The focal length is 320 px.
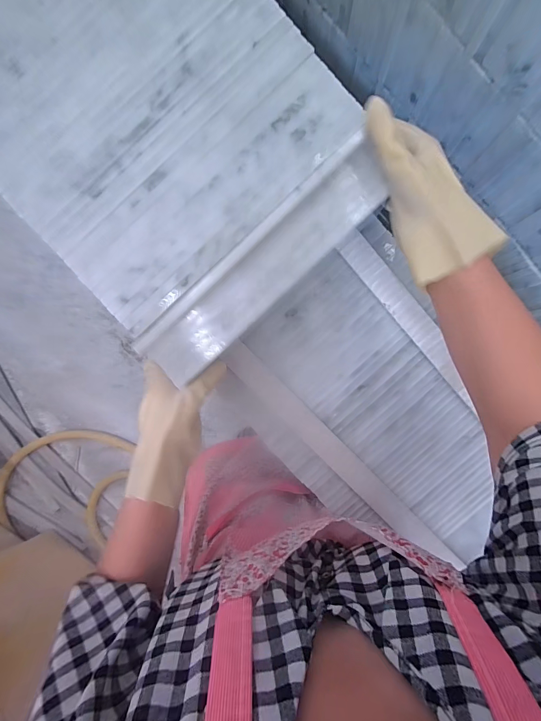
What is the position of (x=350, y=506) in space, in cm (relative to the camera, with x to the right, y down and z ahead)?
(11.0, 20.1, 44.2)

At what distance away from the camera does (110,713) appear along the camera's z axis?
0.198 metres

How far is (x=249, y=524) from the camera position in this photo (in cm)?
42.2

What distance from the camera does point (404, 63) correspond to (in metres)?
0.354

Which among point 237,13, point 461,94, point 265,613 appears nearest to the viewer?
point 265,613

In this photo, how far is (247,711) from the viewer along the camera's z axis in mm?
163

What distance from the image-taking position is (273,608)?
0.216m

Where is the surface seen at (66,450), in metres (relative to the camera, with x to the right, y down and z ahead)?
(-0.774, 0.343, 1.219)

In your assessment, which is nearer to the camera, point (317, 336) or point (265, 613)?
point (265, 613)

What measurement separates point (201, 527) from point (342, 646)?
1.056 ft

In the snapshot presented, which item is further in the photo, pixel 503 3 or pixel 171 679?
pixel 503 3

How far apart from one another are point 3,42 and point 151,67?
0.131m

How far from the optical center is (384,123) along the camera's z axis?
264 millimetres

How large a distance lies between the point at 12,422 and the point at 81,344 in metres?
0.372

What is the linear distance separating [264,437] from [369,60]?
486 mm

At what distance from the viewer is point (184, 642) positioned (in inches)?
8.23

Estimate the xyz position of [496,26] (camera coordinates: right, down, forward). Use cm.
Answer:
(19.0, -28.0, 27.0)

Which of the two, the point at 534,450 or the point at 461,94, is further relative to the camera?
the point at 461,94

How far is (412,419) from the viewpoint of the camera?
1.445ft

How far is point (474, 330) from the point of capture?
28.1 cm

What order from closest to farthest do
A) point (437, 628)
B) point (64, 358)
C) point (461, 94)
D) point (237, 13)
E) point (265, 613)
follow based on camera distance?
1. point (437, 628)
2. point (265, 613)
3. point (237, 13)
4. point (461, 94)
5. point (64, 358)

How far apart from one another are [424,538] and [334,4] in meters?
0.684

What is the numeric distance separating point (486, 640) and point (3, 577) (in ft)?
4.396
